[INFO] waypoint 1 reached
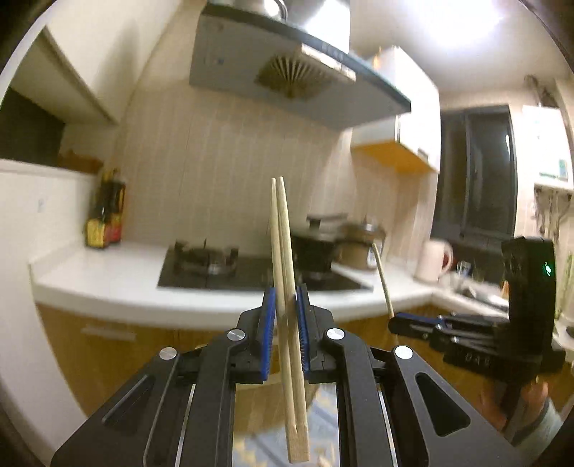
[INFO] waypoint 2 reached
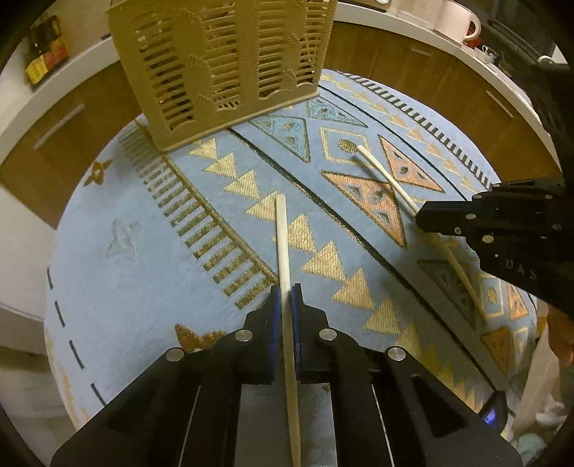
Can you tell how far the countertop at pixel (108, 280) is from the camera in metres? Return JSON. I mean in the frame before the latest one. {"answer_m": 0.397}
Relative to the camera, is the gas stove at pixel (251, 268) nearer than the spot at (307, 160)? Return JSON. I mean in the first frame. {"answer": true}
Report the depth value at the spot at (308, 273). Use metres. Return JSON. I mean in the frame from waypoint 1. {"answer_m": 0.850}
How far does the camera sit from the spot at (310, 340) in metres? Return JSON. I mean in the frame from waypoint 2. {"answer_m": 0.079}
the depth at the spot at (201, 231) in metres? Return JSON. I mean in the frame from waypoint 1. {"answer_m": 0.956}
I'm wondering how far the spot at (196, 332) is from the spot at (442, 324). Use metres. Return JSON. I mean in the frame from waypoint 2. {"answer_m": 0.175}
